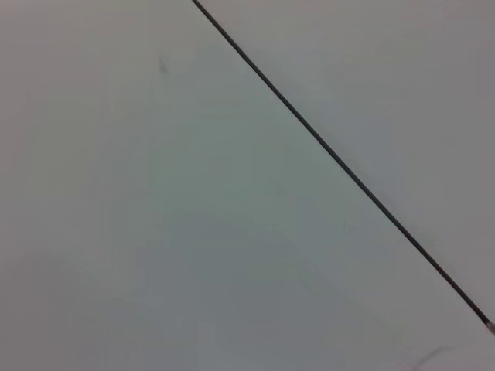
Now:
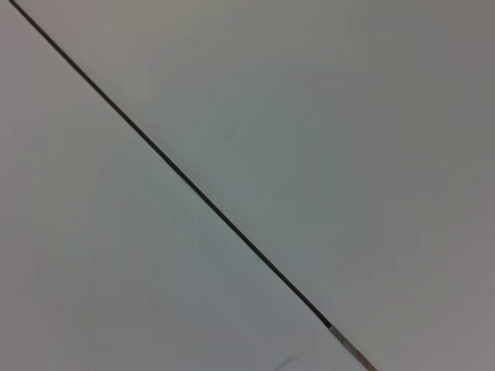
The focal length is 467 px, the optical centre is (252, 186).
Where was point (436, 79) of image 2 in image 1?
out of view
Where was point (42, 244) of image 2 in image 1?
[206, 217]
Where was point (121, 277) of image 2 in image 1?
[275, 253]
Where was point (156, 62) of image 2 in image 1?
[316, 46]
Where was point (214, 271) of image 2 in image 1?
[366, 255]
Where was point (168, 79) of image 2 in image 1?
[327, 63]
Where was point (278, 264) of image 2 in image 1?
[434, 254]
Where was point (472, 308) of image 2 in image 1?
out of view
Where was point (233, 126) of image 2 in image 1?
[391, 110]
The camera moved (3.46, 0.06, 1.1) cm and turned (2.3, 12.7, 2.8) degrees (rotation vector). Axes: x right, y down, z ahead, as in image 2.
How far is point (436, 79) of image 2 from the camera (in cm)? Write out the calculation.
In image 1: out of view, so can't triangulate
Depth ≈ 34.6 cm
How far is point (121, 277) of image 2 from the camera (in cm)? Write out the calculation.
In image 1: (275, 253)
Lens distortion: small
With the camera's turn undone = (275, 253) rotated by (-2.3, -12.7, -2.8) degrees = (174, 275)
Disparity in x = 174 - 121 = 53 px
Pixels from centre = 174 - 252 = -78 px
Depth = (focal length * move right - pixels from centre * move ahead) / disparity = (467 * 3.46 - (-78) * 1.1) / 53 = (1615.82 - (-85.8)) / 53 = 1701.62 / 53 = 32.1 cm
